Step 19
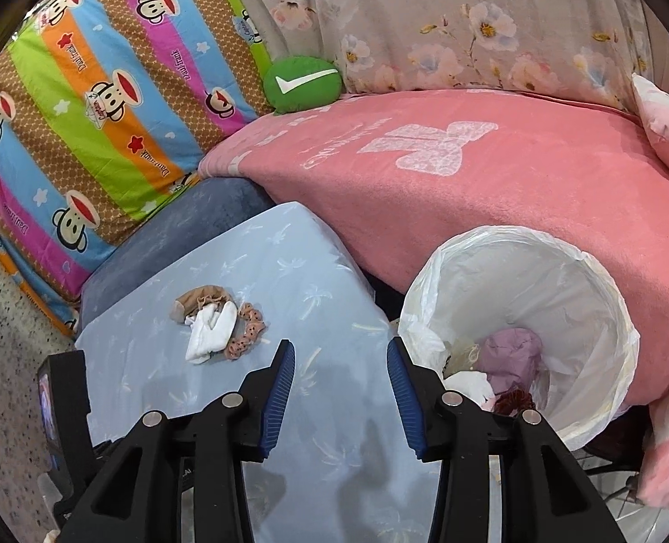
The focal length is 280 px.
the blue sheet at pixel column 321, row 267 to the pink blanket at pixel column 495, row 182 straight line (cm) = 26.7
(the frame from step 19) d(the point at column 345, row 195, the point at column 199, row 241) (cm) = 46.0
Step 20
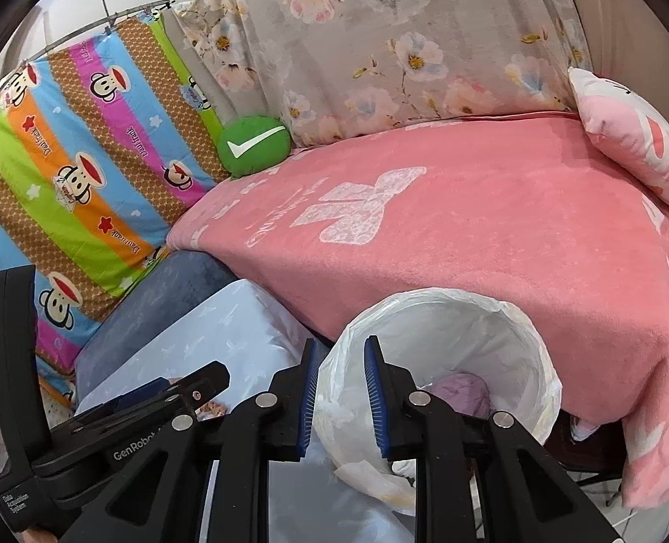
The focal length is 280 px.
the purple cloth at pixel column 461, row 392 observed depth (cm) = 35.1
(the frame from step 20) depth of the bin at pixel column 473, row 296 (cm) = 28.8
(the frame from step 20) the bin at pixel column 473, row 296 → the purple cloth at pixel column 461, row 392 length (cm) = 16.6
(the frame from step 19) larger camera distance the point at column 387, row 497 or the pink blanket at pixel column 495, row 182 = pink blanket at pixel column 495, row 182
